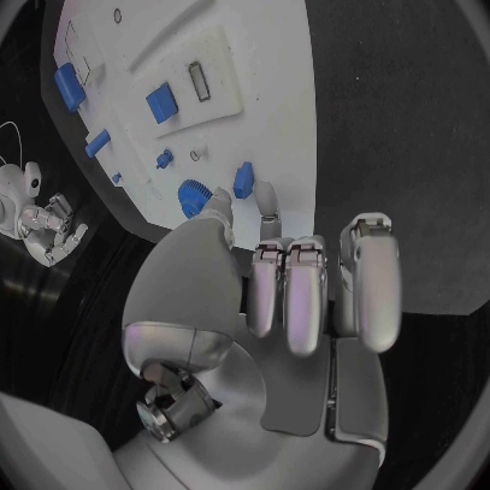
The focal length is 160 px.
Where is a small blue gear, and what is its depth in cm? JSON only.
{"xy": [193, 196], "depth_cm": 19.0}
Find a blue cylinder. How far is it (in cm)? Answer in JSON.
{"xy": [102, 137], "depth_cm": 16.6}
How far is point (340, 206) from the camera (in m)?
0.134
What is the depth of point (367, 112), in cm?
7.8
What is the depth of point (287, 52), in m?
0.074
